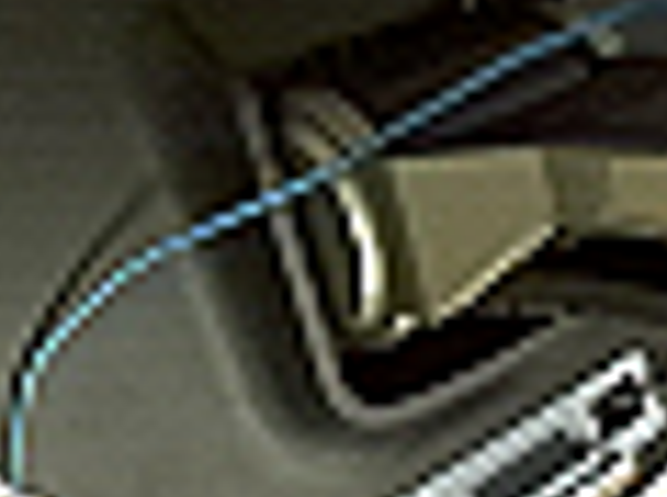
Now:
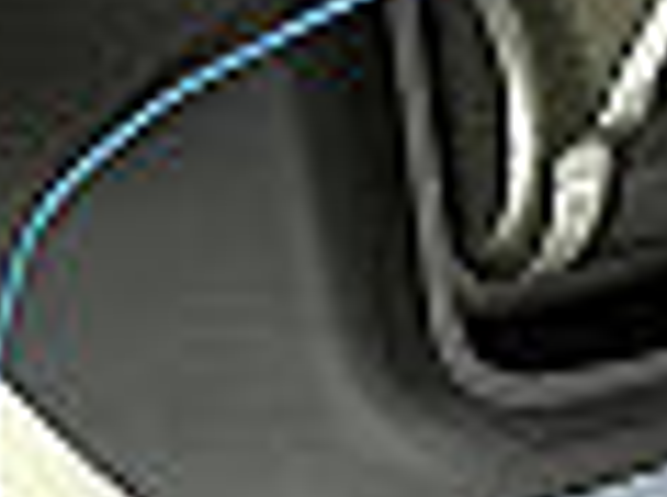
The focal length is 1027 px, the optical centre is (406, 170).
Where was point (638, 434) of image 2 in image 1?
[474, 420]
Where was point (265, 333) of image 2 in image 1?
[203, 417]
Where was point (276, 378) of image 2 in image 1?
[216, 447]
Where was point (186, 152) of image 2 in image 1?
[123, 302]
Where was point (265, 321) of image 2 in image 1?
[201, 409]
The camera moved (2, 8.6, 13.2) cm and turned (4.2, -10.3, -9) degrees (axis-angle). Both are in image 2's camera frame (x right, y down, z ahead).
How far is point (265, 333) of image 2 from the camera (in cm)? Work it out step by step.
Same point in image 1: (203, 417)
Lens distortion: small
Without the rotation = (203, 417) rotated by (-4.2, 10.3, 9) degrees = (346, 471)
Shift in y = 471 - 333 = 138 px
Pixels from centre = 471 - 170 = 301 px
Depth = (focal length * move down - pixels from centre * move ahead) / shift = (1027 * 8.6 - 301 * 13.2) / 138 = (8832.2 - 3973.2) / 138 = 4859 / 138 = 35.2 cm
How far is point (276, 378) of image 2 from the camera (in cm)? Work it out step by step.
Same point in image 1: (216, 447)
Lens distortion: small
Without the rotation = (216, 447) rotated by (-4.2, 10.3, 9) degrees = (353, 504)
Shift in y = 504 - 378 = 126 px
Pixels from centre = 504 - 170 = 334 px
Depth = (focal length * move down - pixels from centre * move ahead) / shift = (1027 * 8.6 - 334 * 13.2) / 126 = (8832.2 - 4408.8) / 126 = 4423.4 / 126 = 35.1 cm
